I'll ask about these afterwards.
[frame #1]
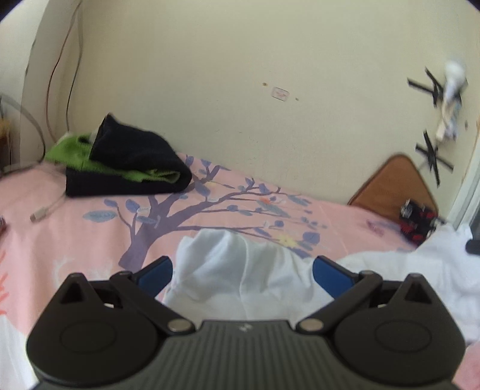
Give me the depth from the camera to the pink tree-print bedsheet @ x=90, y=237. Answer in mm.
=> about 190 millimetres
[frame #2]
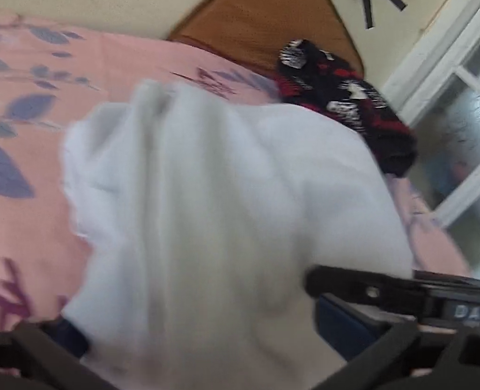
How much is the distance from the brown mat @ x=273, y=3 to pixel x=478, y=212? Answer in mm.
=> about 523 millimetres
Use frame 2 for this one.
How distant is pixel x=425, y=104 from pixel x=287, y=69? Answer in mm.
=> about 391 millimetres
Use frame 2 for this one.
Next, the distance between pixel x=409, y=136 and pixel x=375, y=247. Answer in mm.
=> about 363 millimetres
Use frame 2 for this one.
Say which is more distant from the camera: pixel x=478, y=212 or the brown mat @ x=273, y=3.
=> pixel x=478, y=212
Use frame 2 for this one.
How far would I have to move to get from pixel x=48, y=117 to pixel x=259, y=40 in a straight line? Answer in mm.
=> about 356 millimetres
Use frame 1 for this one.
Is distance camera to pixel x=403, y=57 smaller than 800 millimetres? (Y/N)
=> Y
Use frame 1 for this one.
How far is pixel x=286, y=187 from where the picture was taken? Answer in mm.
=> about 540 millimetres
